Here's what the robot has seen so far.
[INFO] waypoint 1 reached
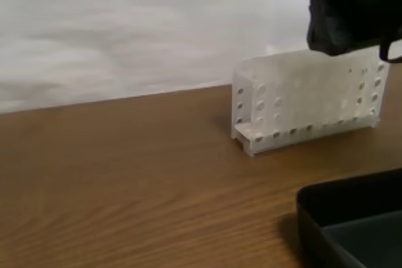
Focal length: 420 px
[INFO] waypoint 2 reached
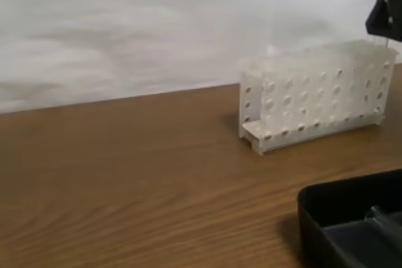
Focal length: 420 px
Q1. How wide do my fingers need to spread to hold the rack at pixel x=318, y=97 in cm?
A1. roughly 10.7 cm

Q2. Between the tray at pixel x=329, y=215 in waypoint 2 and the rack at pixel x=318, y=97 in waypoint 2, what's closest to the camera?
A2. the tray

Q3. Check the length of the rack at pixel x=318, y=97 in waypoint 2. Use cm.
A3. roughly 18.1 cm

